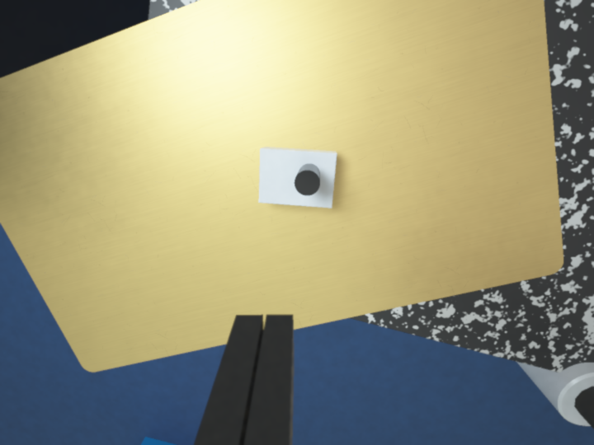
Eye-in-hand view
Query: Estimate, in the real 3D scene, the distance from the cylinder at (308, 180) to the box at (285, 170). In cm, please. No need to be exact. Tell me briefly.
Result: 6 cm or so.
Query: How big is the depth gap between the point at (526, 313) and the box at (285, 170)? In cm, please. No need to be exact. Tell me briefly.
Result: About 7 cm.
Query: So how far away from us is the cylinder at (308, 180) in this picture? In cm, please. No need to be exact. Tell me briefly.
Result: About 29 cm from the camera.
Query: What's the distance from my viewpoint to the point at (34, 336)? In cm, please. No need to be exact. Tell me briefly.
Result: Approximately 166 cm.
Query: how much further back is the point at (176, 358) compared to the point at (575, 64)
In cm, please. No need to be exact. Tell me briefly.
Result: 131 cm farther.
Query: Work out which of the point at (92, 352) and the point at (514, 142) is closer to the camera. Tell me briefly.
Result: It's the point at (514, 142).
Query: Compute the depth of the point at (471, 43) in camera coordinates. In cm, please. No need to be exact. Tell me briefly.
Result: 33 cm or so.
